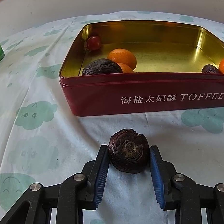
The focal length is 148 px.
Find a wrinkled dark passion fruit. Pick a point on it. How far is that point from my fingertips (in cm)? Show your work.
Where the fingertips would meet: at (128, 149), depth ≈ 13.1 cm
Wrinkled dark passion fruit: at (128, 155), depth ≈ 10.7 cm
Forward = object depth - fingertip depth = 10.7 - 13.1 = -2.4 cm
Right of the fingertips ≈ 0.0 cm
Down from the fingertips ≈ -0.2 cm
Distance = √(forward² + right² + down²) = √((-2.4)² + 0.0² + (-0.2)²) = 2.4 cm
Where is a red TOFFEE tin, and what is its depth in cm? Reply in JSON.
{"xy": [158, 95], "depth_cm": 14.2}
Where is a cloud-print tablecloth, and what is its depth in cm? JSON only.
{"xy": [7, 131], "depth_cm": 14.0}
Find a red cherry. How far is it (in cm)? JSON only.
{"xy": [93, 42], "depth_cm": 23.9}
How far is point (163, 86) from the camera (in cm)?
13.4
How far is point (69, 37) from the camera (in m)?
0.316
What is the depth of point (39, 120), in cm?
15.2
